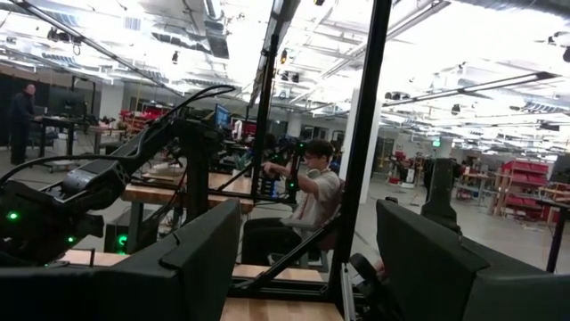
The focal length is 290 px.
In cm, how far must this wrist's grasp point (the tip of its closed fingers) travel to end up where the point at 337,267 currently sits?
71.2

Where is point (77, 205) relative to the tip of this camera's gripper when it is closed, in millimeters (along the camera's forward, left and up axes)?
(289, 303, -40)

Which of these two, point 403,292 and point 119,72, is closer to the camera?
point 403,292

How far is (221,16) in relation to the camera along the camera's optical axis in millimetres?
4273

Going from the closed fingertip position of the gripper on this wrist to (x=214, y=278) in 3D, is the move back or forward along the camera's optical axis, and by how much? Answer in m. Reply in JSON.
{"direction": "back", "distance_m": 0.033}

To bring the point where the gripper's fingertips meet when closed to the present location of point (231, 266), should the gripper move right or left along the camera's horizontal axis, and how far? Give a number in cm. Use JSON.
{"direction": "left", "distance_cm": 2.8}

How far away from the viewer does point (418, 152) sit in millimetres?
5504

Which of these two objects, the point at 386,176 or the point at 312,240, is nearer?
the point at 312,240

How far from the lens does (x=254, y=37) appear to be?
465.8 centimetres

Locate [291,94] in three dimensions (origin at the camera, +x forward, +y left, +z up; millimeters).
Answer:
(5532, -92, 1301)

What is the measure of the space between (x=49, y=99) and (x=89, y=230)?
6072 mm

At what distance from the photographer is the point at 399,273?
86 millimetres

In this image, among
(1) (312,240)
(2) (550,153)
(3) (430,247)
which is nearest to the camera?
(3) (430,247)

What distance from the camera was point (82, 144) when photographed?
511.5cm

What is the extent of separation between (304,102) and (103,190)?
5.285 metres

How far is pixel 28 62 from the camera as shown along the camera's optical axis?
496.2 cm

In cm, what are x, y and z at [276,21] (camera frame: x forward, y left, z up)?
(266.4, 9.6, 130.7)

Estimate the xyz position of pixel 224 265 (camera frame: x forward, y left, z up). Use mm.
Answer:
(85, 18, -30)

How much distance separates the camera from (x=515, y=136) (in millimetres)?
5227

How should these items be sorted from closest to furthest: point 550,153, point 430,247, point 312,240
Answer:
point 430,247 → point 312,240 → point 550,153

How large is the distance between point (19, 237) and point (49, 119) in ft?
19.485

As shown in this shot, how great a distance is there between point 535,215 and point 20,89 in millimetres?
9085

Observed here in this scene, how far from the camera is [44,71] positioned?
5033mm

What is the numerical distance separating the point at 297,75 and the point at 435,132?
2.831 m

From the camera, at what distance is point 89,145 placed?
16.872ft

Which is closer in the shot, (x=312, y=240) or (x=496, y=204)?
(x=312, y=240)

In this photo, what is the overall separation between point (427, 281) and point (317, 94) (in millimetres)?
5618
